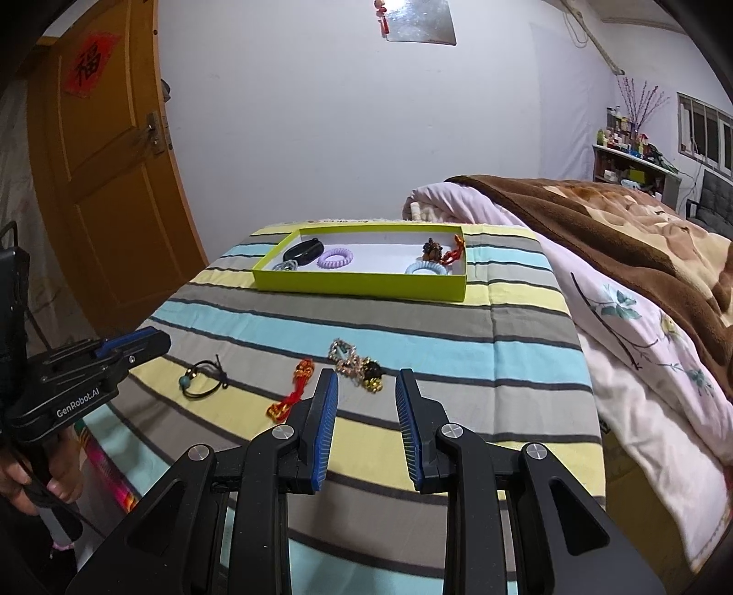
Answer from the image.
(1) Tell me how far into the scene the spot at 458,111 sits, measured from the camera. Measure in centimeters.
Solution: 117.6 cm
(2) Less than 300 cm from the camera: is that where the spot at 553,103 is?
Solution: yes
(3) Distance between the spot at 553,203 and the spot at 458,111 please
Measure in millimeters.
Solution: 1004 mm
